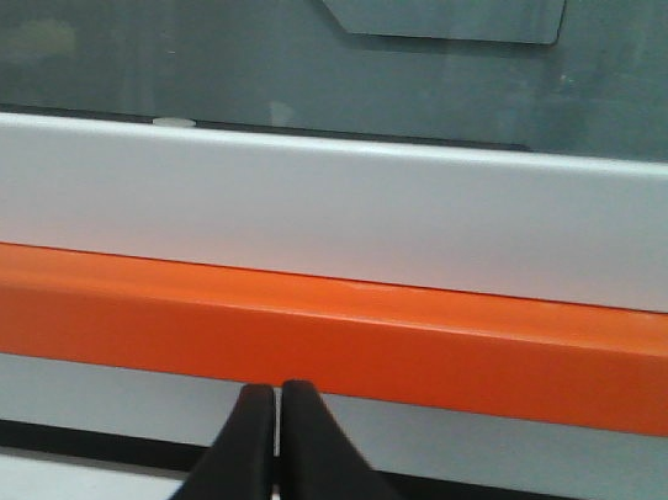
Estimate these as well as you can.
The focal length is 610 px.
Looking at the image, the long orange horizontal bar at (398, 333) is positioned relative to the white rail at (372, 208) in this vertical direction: down.
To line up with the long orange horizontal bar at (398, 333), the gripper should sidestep right.
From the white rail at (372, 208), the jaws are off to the left as seen in the photo.
